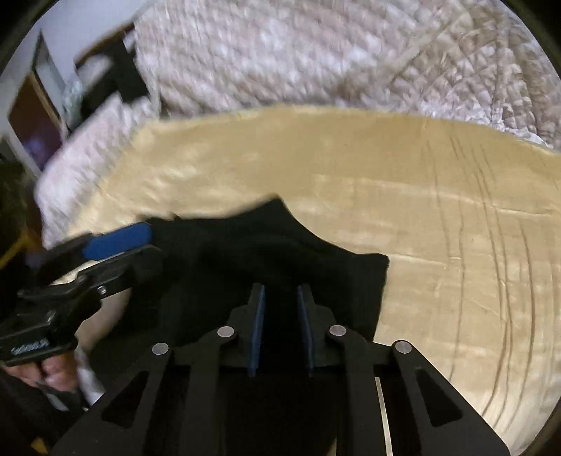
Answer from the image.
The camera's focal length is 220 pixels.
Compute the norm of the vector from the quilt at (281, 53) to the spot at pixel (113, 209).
My estimate is 41.5 cm.
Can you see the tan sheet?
Yes.
